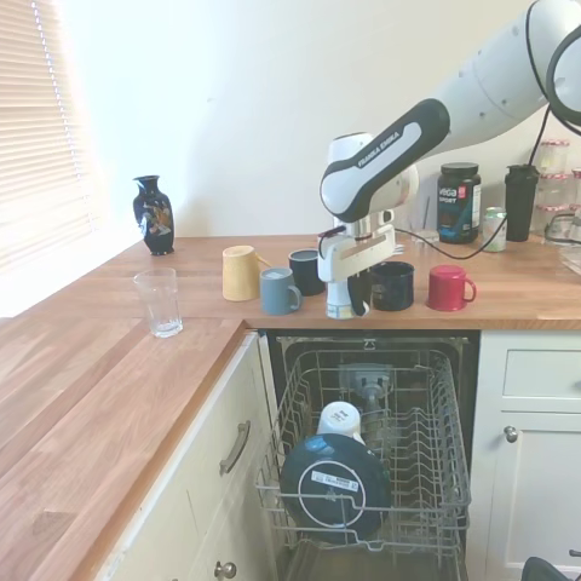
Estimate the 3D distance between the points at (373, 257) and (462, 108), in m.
0.392
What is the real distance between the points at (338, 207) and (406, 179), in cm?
13.1
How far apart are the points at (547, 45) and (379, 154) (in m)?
0.242
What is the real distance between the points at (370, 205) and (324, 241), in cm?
14.3
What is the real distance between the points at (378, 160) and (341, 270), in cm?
25.9
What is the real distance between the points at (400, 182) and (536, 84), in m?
0.268
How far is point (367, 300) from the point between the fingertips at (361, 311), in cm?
2.8
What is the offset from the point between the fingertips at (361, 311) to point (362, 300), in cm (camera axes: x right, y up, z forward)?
0.1, 2.3, -2.3
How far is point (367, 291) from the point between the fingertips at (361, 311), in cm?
4.7
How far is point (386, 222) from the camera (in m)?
0.949
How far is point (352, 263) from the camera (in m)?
0.919
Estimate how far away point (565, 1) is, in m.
0.529
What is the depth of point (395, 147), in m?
0.670
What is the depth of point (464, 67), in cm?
61.9
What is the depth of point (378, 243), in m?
0.967
